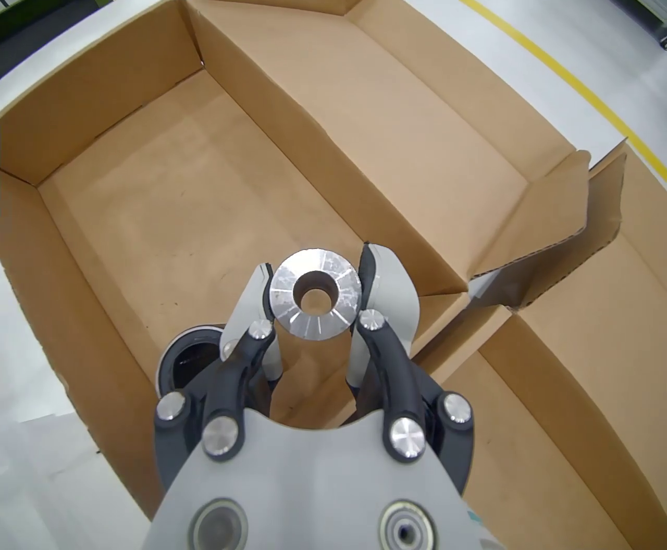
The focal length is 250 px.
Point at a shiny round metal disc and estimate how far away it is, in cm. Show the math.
Location: (306, 270)
Endpoints: (315, 248), (315, 340)
Size in the image = 340 - 248 = 92 px
True size ≈ 4.1 cm
Depth = focal length · true size / size in the image = 250 · 4.1 / 92 = 11.1 cm
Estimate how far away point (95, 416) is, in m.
0.131
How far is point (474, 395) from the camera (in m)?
0.185
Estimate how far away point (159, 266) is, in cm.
20.4
